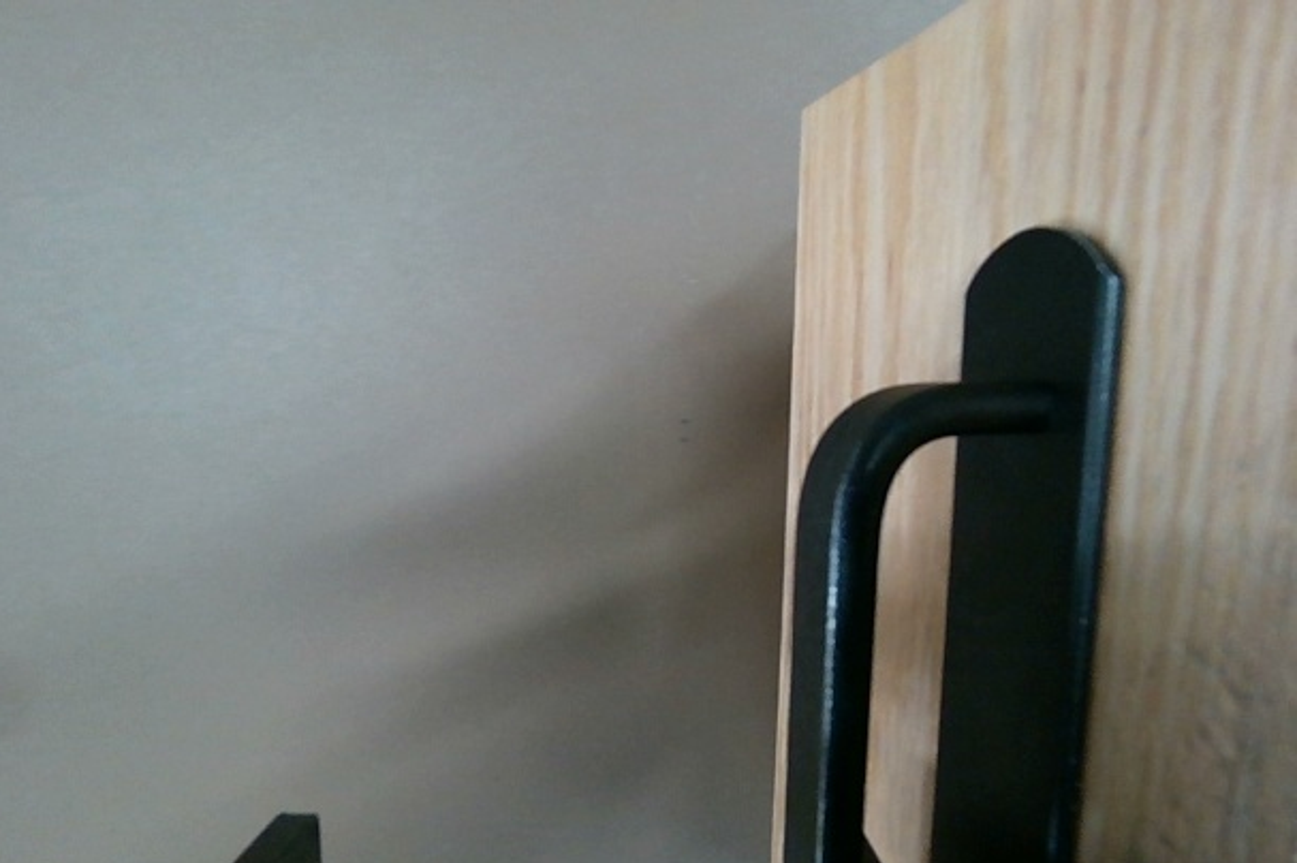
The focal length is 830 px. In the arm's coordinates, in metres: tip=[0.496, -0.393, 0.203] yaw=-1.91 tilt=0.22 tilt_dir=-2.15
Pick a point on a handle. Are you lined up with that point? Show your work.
Handle: at (836, 705)
Going straight down, the gripper lands at: (488, 551)
Offset right in the image ~ 0.030 m
Offset up in the image ~ 0.039 m, ignoring height (the point only appears below the landing spot because of the viewpoint)
Image right, in the arm's axes = (cos(yaw), sin(yaw)) = (cos(-1.91), sin(-1.91)) = (-0.333, -0.943)
Image up, in the arm's axes = (-sin(yaw), cos(yaw)) = (0.943, -0.333)
Move = offset right * image right + offset up * image up = 0.030 * (-0.333, -0.943) + 0.039 * (0.943, -0.333) = (0.027, -0.041) m
New position = tip + move = (0.496, -0.393) + (0.027, -0.041) = (0.523, -0.434) m
Distance to move = sqrt(0.027**2 + (-0.041)**2) = 0.049 m
Lined up (within 0.02 m)? 0.049 >= 0.02, so no
